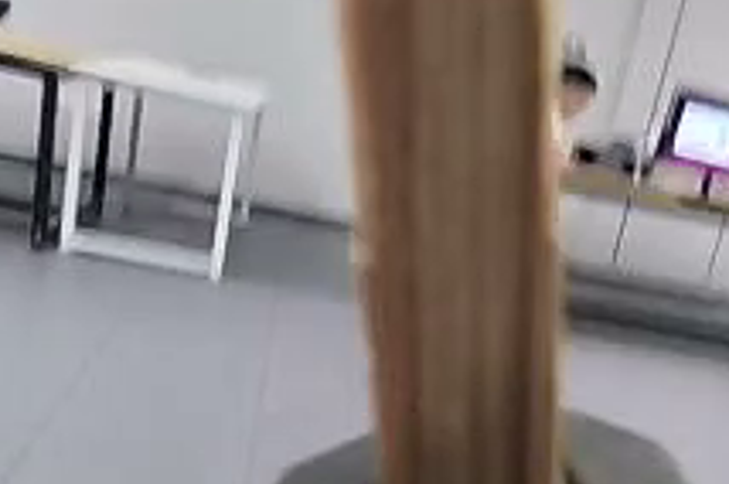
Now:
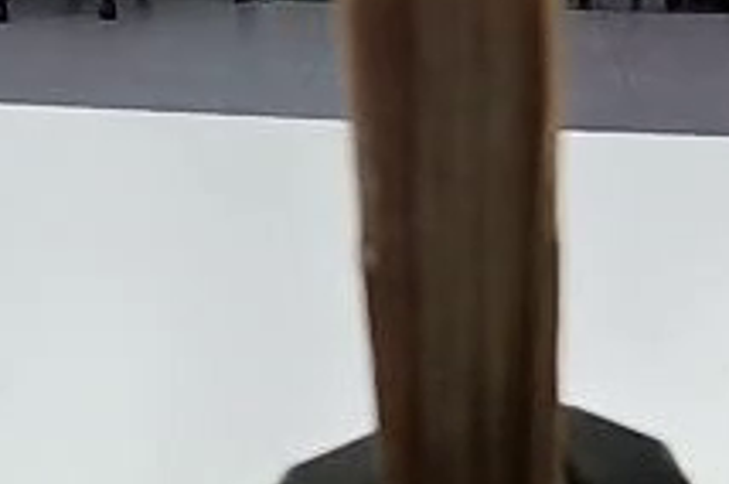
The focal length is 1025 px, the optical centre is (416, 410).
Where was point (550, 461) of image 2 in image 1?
on the gripper
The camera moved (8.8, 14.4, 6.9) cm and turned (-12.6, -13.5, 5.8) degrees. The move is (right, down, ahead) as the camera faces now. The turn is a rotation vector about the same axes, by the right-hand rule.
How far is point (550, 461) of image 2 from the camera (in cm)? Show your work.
In image 1: it moves with the camera, so can't triangulate
Depth by eye ≈ 6.8 cm
